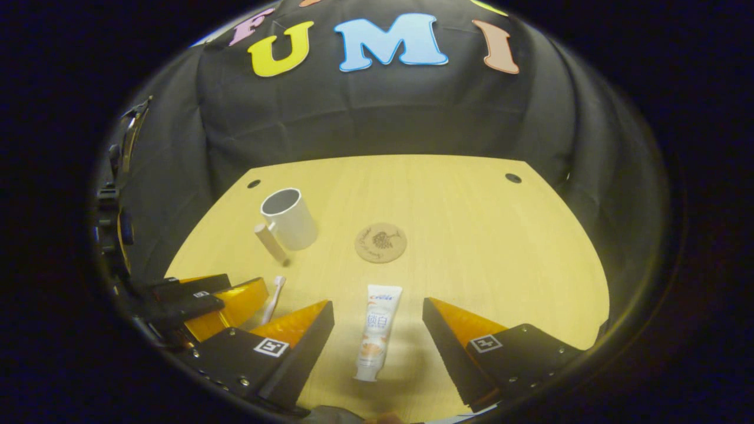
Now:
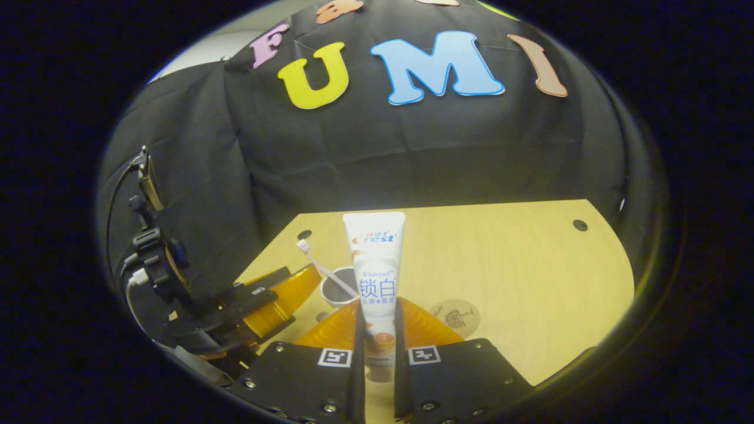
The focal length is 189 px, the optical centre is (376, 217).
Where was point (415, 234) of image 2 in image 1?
[351, 177]
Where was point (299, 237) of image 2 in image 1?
[248, 189]
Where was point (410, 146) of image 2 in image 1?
[353, 105]
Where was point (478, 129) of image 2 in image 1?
[417, 92]
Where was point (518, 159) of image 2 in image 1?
[454, 120]
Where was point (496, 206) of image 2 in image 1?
[429, 158]
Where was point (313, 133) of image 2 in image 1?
[268, 96]
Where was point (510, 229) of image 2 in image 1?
[439, 174]
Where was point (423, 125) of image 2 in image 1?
[366, 88]
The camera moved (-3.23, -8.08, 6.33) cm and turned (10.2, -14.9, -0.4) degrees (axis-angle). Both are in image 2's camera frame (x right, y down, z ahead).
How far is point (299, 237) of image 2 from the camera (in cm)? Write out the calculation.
Same point in image 1: (248, 189)
Lens distortion: too large to triangulate
Depth by eye ≈ 59.2 cm
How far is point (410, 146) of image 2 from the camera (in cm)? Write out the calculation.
Same point in image 1: (353, 105)
Lens distortion: too large to triangulate
Depth by eye ≈ 56.0 cm
